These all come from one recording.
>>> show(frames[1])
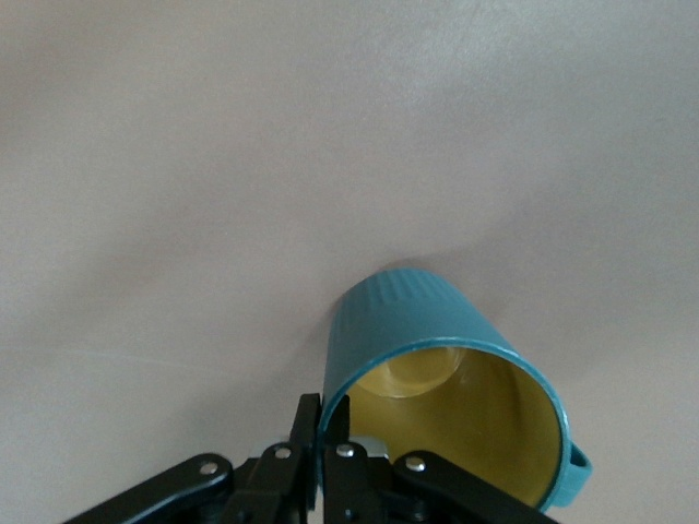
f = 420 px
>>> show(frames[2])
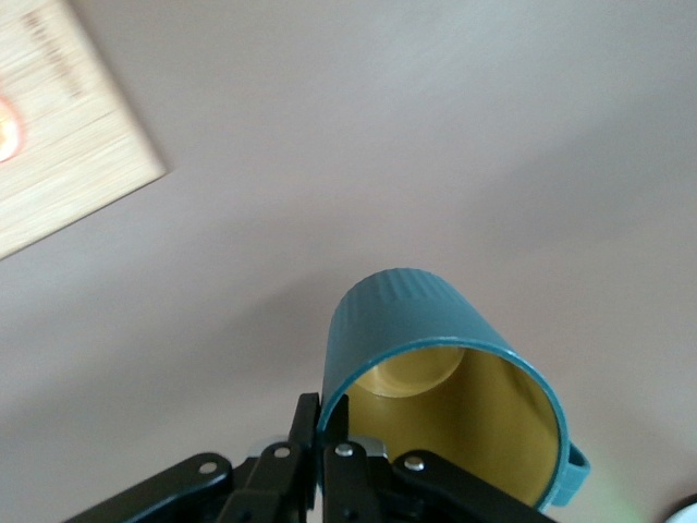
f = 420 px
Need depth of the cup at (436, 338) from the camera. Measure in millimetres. 123 mm
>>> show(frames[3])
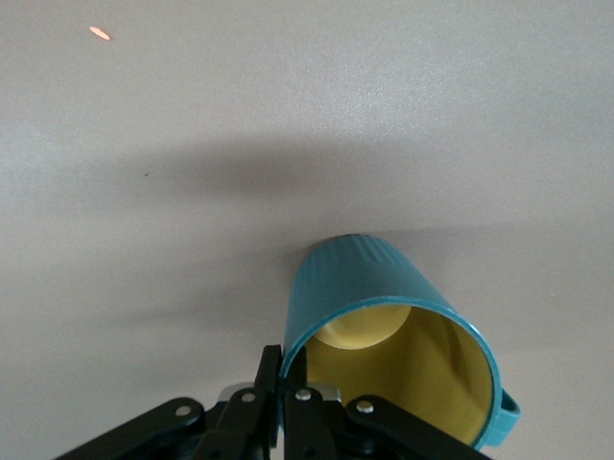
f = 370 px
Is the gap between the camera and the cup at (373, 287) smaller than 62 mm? No
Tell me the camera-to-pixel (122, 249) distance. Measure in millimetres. 228 mm
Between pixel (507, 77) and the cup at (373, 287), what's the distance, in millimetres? 144 mm
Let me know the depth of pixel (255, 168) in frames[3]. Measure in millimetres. 212 mm
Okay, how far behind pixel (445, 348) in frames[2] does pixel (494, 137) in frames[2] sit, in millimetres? 174 mm
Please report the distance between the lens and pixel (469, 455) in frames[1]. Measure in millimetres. 173 mm
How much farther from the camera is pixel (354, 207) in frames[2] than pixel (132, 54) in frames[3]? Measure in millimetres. 209 mm
